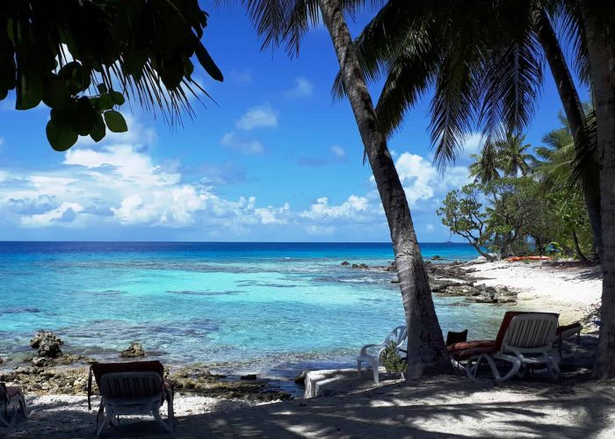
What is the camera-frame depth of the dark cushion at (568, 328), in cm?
772.5
